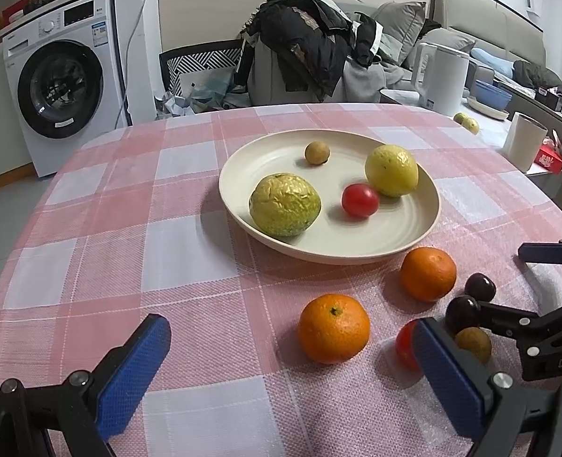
Less than 600 mm between the lens and the surface at (209, 95)?
A) No
B) Yes
=> A
The surface at (124, 41) and the surface at (301, 174): distance?
A) 1217 mm
B) 673 mm
=> A
which one closer to camera, the surface at (452, 404) or the surface at (405, 20)?
A) the surface at (452, 404)
B) the surface at (405, 20)
=> A
Determine whether the surface at (301, 174) is positioned at a distance of less than 400 mm from the camera.
A) Yes
B) No
=> A
Estimate the distance from the camera to the surface at (280, 304).
A) 273 mm
B) 408 mm
C) 182 mm
=> C
distance from camera to the surface at (124, 41)?
A) 615 mm
B) 409 mm
C) 925 mm
D) 1392 mm
=> C
